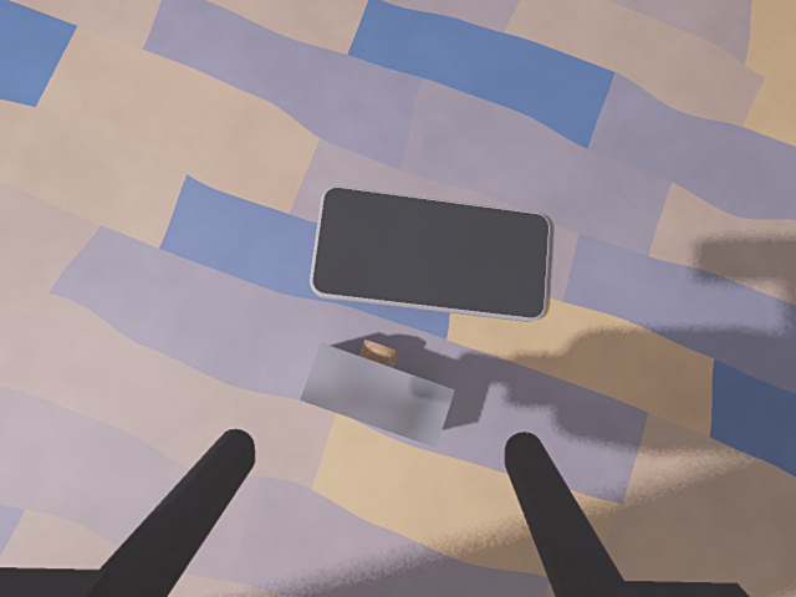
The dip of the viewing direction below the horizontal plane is 81°.
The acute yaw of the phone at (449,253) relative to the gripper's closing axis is 6°.
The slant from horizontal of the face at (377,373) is 0°.
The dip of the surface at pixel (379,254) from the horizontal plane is 0°.
